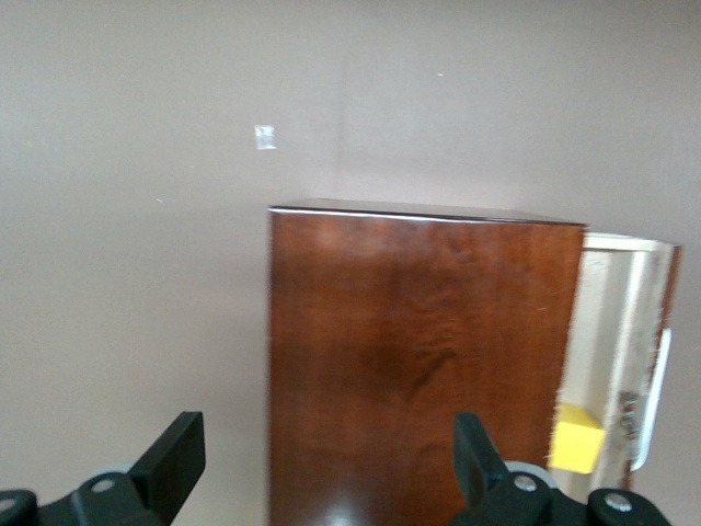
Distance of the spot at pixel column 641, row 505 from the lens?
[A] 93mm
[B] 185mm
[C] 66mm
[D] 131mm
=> A
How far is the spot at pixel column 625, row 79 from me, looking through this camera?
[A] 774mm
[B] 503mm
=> B
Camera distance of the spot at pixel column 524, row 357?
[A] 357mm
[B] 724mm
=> A
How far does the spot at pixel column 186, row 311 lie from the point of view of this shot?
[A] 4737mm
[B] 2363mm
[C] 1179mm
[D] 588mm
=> D
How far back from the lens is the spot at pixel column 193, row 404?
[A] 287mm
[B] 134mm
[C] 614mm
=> C
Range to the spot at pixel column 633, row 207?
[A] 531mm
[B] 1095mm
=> A
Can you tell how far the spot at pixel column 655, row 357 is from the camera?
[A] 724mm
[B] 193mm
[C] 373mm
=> C
